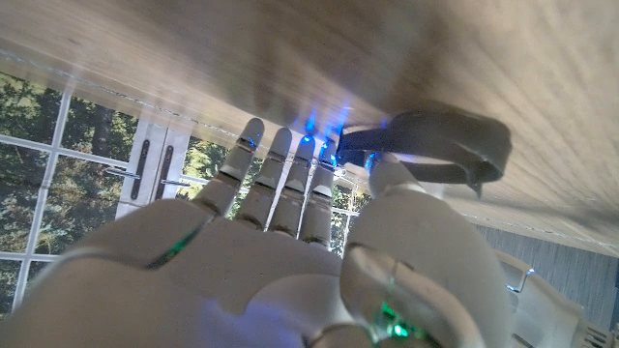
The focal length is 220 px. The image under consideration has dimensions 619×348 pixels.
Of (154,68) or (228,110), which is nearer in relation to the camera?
(154,68)

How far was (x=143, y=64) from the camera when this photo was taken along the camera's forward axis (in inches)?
5.12

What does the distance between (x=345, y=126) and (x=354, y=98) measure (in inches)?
1.37

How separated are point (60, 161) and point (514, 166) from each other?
2.207 ft

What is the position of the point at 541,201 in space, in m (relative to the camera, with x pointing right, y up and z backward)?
(0.184, -0.015, -0.175)

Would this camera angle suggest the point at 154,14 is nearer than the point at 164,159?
Yes

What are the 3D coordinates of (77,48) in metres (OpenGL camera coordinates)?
(-0.150, 0.078, -0.138)

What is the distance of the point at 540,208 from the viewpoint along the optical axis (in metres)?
0.20

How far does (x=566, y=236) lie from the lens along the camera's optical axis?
0.34 m

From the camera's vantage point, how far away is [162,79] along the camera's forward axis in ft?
0.49

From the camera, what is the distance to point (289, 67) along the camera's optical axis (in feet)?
0.28

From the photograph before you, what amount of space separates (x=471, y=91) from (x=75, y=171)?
24.98 inches

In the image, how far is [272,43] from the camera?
2.91 inches

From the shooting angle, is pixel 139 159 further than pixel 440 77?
Yes

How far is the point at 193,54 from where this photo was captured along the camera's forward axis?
3.93 inches

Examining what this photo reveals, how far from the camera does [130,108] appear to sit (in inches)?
13.62

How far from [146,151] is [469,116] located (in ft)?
1.90

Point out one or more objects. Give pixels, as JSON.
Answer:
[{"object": "Velcro strap", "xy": [425, 150]}]
